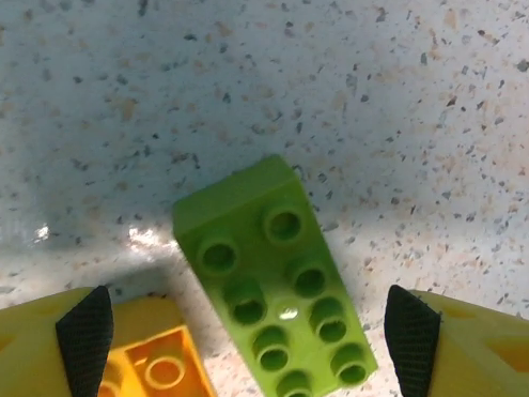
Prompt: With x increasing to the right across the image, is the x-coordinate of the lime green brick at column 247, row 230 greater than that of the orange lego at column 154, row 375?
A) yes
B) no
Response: A)

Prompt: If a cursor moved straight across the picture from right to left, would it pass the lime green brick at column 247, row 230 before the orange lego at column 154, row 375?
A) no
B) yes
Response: B)

